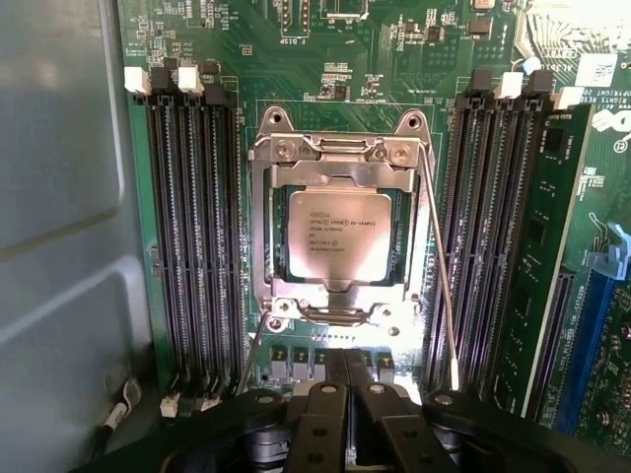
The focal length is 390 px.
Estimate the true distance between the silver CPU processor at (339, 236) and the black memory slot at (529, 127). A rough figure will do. 3 inches
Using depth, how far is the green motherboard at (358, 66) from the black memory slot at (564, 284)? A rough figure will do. 5 inches
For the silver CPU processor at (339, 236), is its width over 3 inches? no
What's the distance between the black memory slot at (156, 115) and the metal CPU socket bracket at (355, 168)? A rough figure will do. 3 inches
